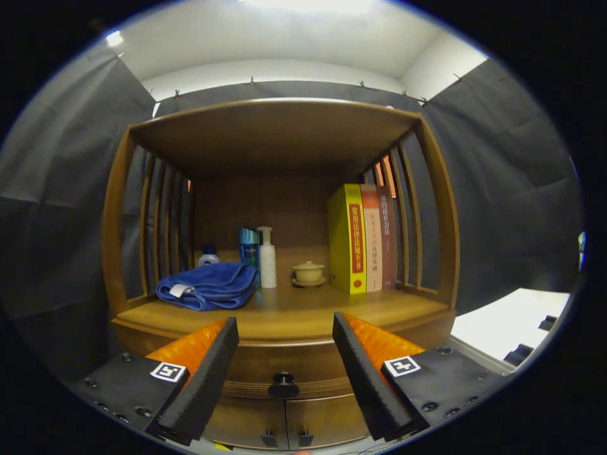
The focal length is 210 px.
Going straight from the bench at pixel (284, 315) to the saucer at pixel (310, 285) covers 8.5 inches.
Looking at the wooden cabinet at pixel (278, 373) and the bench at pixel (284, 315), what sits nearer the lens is the wooden cabinet.
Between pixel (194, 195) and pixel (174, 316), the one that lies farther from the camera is pixel (194, 195).
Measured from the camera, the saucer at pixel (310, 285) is 20.7 inches away.
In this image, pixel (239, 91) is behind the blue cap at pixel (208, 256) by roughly 20.9 inches.
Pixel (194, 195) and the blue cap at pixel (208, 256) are 9.2 inches apart.
